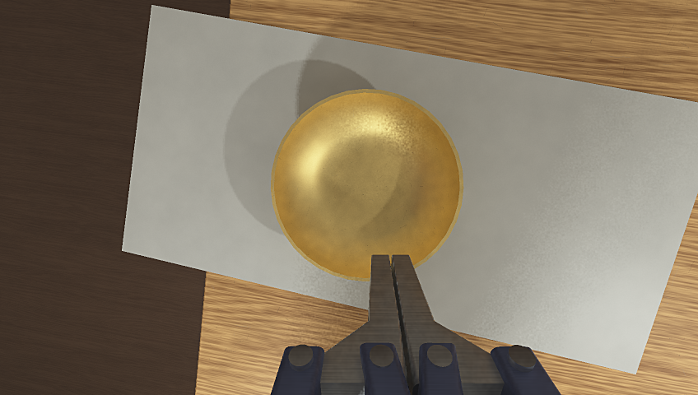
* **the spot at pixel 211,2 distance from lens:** 35 inches
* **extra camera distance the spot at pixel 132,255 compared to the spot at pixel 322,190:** 27 inches
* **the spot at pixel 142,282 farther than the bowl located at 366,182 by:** 28 inches
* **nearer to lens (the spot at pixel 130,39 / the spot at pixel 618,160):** The spot at pixel 618,160
